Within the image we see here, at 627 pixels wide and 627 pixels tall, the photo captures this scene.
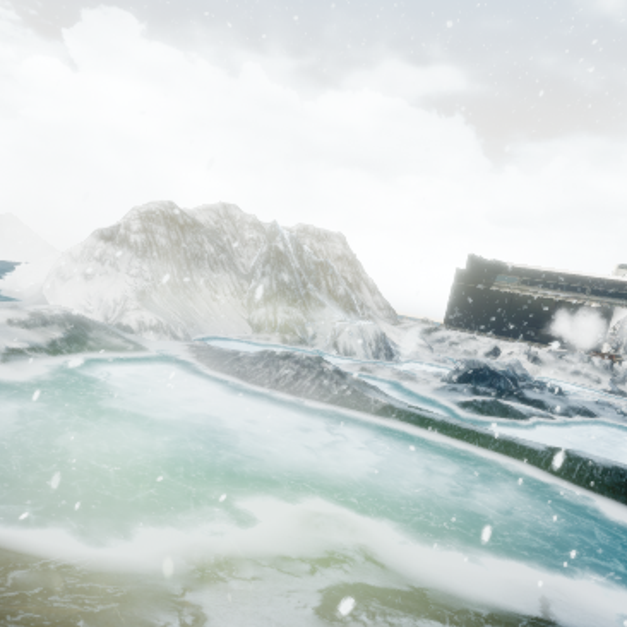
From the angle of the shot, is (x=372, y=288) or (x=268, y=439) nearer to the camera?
(x=268, y=439)

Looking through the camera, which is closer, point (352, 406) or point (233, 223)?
point (352, 406)

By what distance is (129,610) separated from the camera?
13.4 feet

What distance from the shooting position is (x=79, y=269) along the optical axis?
21021 mm

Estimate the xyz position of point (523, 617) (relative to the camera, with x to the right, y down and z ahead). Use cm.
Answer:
(211, 314, 579)

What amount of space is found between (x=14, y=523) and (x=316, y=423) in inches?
301

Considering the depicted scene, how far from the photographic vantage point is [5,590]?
11.7ft

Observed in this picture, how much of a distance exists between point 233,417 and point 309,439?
1762 mm

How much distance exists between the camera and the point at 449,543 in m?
7.70

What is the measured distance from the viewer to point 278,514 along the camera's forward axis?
7.20 m

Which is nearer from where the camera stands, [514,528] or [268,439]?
[514,528]

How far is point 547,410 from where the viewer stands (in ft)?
59.7

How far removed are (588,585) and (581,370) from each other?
22.7 metres

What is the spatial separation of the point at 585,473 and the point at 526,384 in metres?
9.09

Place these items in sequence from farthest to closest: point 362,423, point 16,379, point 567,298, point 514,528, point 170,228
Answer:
1. point 567,298
2. point 170,228
3. point 362,423
4. point 16,379
5. point 514,528

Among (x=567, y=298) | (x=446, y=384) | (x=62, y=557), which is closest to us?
(x=62, y=557)

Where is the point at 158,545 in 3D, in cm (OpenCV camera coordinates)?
(-175, 262, 583)

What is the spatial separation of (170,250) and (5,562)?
19543 millimetres

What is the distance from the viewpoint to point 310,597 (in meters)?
5.03

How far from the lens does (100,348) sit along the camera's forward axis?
14.6m

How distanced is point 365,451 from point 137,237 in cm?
1467

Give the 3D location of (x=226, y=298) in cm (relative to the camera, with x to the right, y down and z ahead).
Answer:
(-408, -61, 2488)

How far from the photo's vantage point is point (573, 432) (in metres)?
17.1
